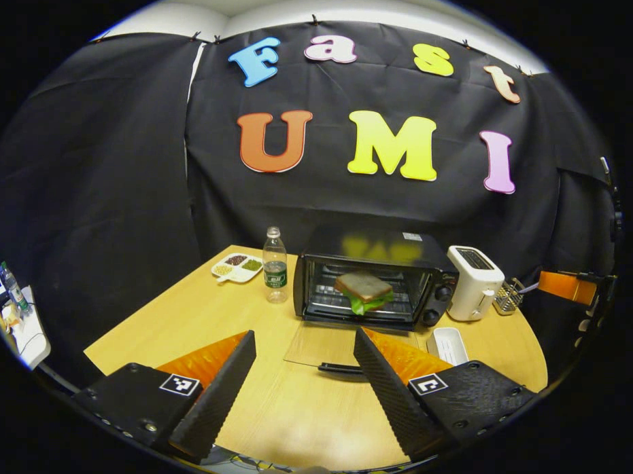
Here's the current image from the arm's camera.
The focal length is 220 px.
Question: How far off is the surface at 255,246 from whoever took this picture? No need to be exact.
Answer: 91cm

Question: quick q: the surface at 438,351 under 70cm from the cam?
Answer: Yes

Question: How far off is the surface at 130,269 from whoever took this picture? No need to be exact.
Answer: 62cm

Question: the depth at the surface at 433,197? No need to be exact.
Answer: 73cm

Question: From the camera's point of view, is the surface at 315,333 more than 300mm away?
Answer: Yes

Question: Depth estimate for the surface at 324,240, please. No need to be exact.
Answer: 48cm

